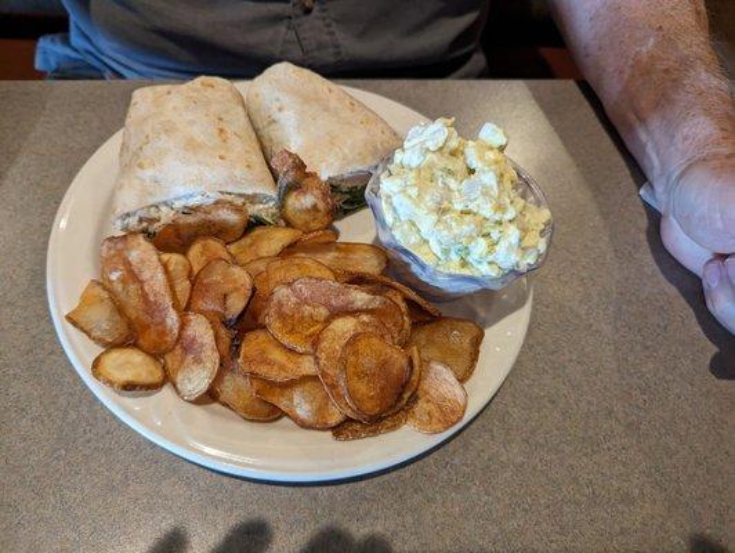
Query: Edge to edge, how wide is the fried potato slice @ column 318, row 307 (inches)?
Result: 1.5 in
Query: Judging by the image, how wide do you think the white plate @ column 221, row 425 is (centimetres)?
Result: 22.8 cm
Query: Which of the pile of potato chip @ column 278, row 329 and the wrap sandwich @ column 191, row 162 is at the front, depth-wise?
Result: the pile of potato chip
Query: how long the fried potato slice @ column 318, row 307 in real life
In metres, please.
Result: 0.068 m
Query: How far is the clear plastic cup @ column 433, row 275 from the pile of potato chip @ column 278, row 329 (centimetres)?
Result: 9.0 cm
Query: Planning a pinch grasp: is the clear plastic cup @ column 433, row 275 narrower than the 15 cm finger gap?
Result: yes
